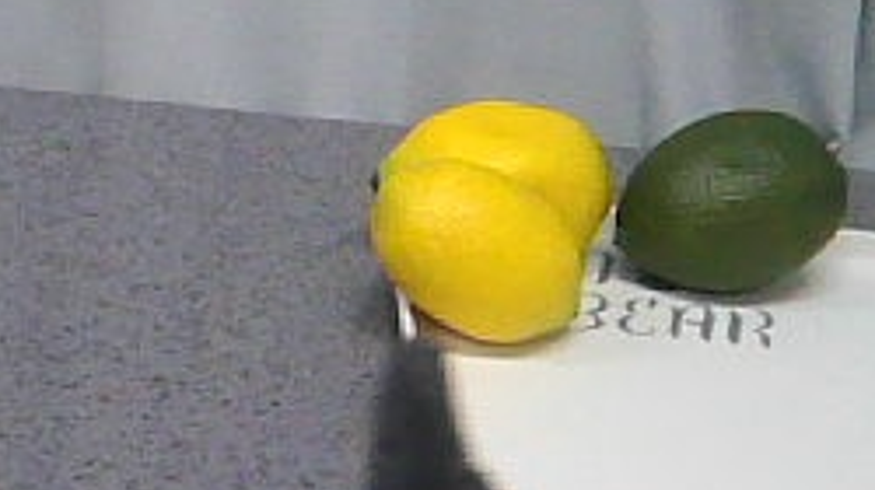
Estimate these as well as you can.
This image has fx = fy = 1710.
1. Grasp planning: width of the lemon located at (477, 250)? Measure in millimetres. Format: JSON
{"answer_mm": 75}
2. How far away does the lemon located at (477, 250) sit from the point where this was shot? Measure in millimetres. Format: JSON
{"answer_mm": 576}
